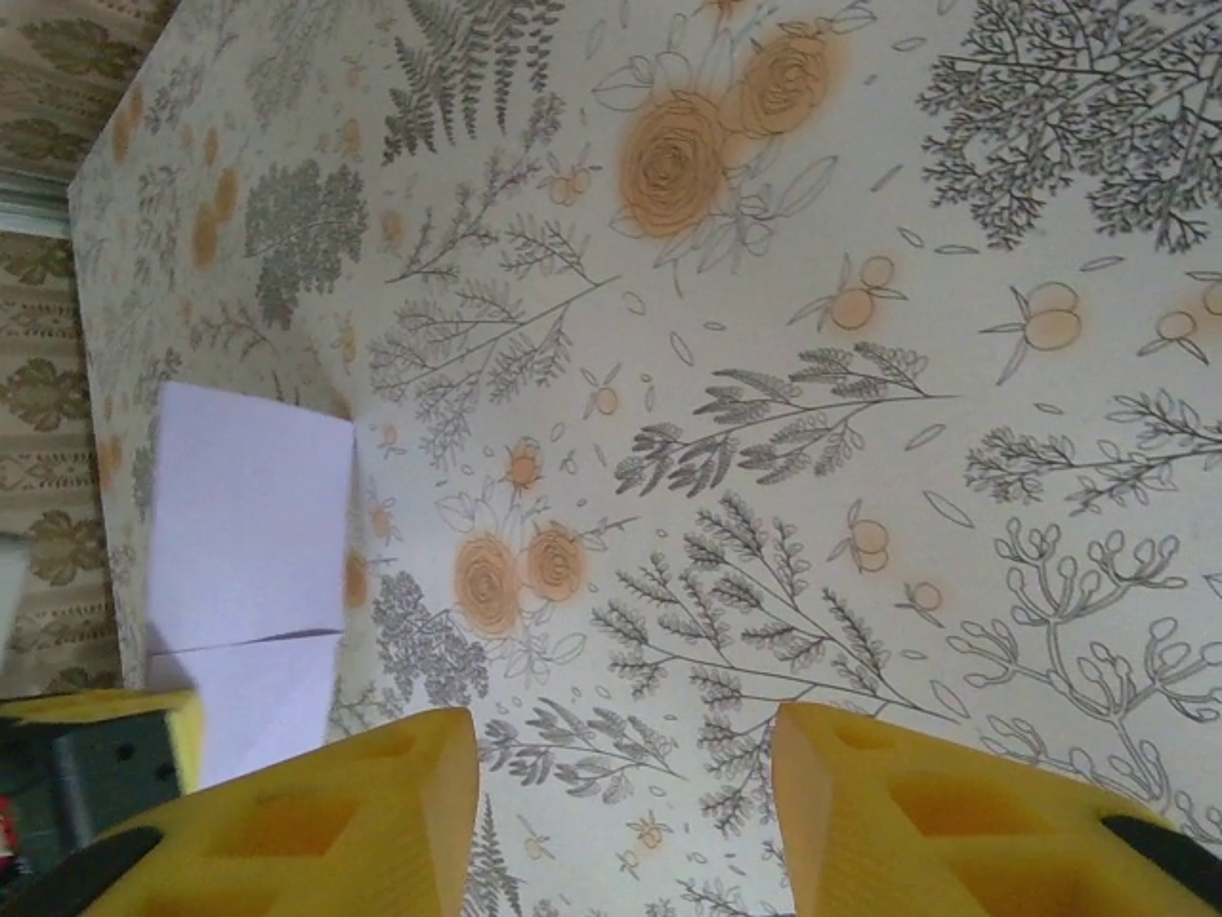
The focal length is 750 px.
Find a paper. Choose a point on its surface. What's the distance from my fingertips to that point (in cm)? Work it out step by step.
Where the fingertips would meet: at (626, 742), depth ≈ 9.3 cm
Paper: at (252, 469), depth ≈ 31.4 cm
Ahead = object depth − fingertip depth = 31.4 − 9.3 = 22.1 cm
Right of the fingertips ≈ -15.5 cm
Down from the fingertips ≈ -3.1 cm
Straight-line distance = √(ahead² + right² + down²) = √(22.1² + (-15.5)² + (-3.1)²) = 27.2 cm
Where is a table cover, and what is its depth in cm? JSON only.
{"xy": [766, 342], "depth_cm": 21.3}
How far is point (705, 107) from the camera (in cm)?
22.3
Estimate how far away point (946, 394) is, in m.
0.182
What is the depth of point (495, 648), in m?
0.300
